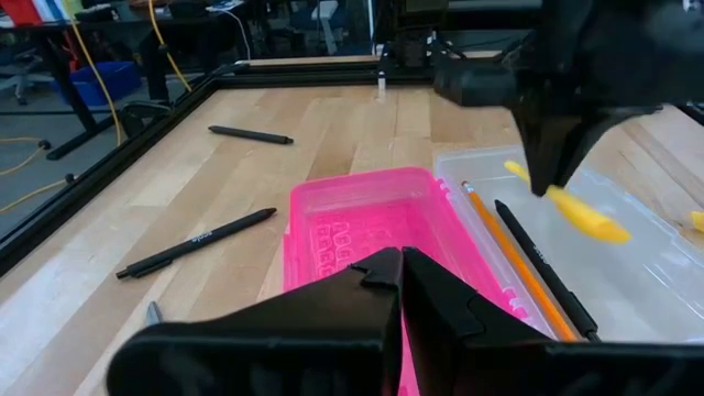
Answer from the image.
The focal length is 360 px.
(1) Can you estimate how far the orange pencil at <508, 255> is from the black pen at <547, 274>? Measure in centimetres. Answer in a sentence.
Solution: It's about 3.1 centimetres.
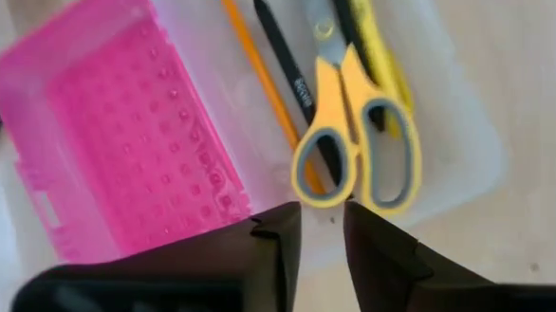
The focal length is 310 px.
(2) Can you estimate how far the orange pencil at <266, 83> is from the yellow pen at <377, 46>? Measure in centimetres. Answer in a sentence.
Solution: It's about 7.2 centimetres.
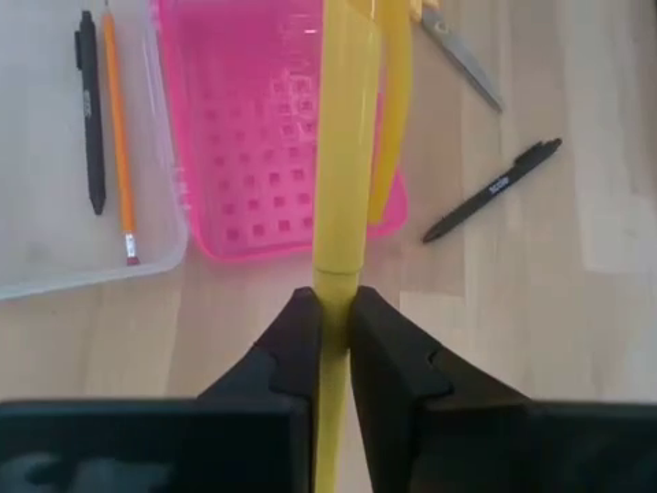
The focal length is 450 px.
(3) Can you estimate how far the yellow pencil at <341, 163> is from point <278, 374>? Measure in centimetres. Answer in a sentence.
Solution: It's about 4.2 centimetres.
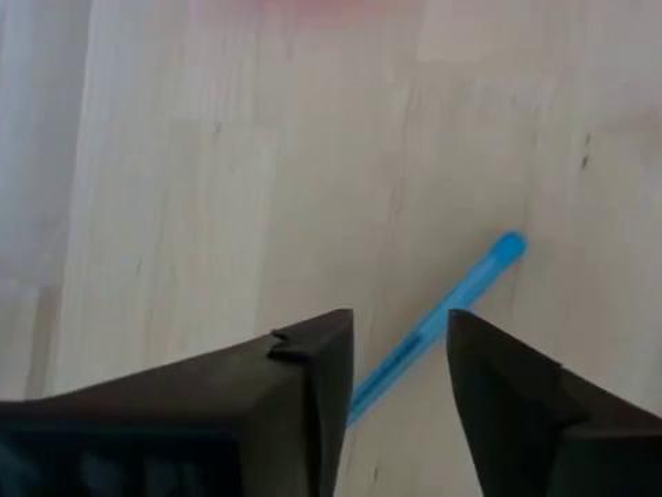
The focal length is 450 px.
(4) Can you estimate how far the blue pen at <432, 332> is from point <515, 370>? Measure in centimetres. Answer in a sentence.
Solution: It's about 8.0 centimetres.
